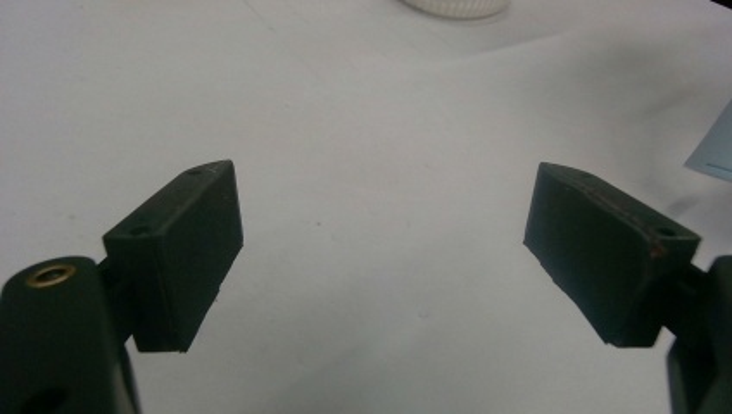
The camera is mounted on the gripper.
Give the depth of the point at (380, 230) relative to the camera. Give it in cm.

Maybe 18.0 cm.

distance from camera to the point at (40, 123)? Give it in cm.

Roughly 19.2 cm.

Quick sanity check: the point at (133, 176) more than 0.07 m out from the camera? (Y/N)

Y.

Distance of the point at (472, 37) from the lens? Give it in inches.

Maybe 12.5 in.

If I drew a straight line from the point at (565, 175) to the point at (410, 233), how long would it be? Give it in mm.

Roughly 94 mm in a straight line.

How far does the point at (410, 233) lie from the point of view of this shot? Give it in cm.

Depth: 18.1 cm.

